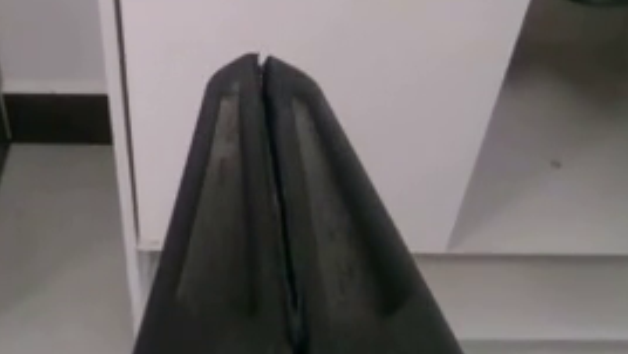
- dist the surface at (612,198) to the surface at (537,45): 0.20 m
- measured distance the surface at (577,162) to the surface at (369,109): 0.28 m
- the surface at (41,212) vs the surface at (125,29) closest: the surface at (125,29)
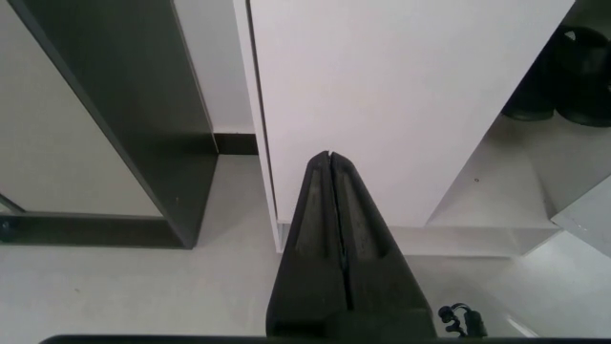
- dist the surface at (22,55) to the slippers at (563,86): 0.62 m
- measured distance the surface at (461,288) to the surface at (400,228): 0.16 m
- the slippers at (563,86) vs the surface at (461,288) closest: the slippers at (563,86)
